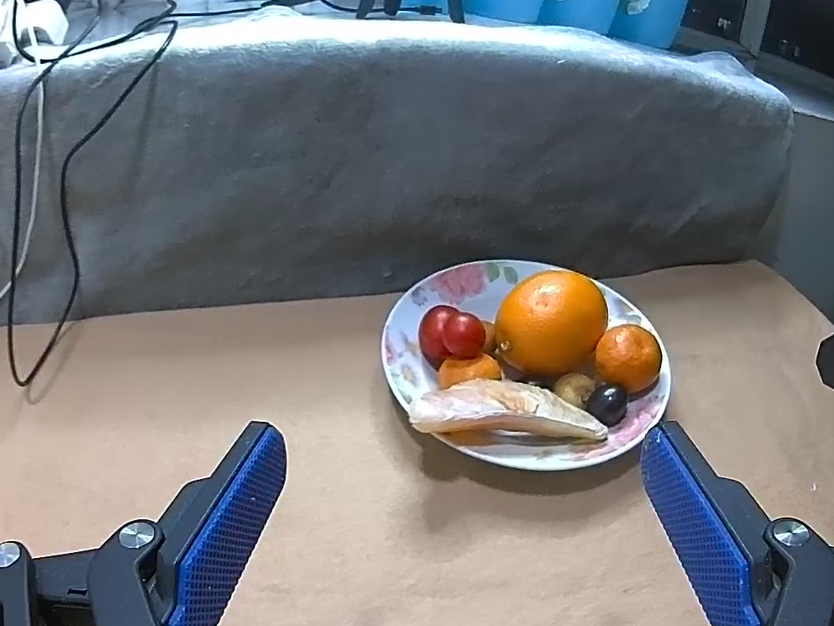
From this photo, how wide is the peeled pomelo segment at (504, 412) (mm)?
28 millimetres
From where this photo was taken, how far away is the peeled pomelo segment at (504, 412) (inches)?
9.8 inches
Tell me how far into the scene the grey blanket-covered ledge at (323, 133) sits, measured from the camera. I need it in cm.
30.4 centimetres
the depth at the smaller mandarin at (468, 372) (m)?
0.287 metres
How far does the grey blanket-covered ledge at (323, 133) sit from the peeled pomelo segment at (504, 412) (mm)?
198 millimetres
